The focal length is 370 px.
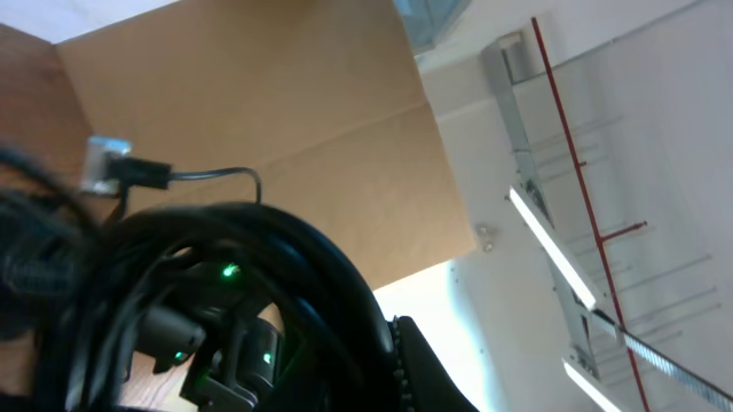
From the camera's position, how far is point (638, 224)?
10.337 ft

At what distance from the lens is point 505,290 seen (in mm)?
3706

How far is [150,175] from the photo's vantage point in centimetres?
26.9

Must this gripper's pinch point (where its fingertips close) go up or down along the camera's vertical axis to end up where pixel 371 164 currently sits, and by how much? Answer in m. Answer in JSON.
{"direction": "up", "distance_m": 0.141}

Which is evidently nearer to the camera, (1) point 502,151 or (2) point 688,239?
(2) point 688,239

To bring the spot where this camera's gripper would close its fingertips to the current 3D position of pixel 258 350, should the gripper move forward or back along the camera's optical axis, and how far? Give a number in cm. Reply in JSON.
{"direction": "forward", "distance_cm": 21.3}

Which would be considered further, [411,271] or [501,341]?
[501,341]

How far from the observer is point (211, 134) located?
35.84 inches

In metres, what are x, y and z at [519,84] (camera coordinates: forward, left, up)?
(3.058, -1.241, 1.012)

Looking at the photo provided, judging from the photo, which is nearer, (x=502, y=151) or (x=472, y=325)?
(x=502, y=151)

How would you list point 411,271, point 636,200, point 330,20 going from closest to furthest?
point 330,20, point 411,271, point 636,200

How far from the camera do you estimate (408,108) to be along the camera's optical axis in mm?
933

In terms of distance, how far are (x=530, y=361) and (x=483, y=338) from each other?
58.2 centimetres

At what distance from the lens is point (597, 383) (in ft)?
11.404

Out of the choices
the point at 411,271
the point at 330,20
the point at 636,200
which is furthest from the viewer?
the point at 636,200

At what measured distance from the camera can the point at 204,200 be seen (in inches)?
36.61

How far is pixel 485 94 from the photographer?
3.423m

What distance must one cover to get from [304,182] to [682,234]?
10.272 feet

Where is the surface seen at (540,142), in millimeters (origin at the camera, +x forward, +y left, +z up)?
(3142, -1449, 543)

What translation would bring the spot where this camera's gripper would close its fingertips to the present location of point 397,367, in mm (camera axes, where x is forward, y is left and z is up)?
(-17, -7, -1)

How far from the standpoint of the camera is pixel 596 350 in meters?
3.557

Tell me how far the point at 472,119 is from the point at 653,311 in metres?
2.380

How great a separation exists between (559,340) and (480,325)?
2.834ft

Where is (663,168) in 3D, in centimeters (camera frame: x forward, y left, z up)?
(266.5, -213.4, 27.3)

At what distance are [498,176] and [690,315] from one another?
75.00 inches

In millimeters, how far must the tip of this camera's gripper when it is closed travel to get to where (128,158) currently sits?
248

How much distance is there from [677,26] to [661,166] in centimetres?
101.4
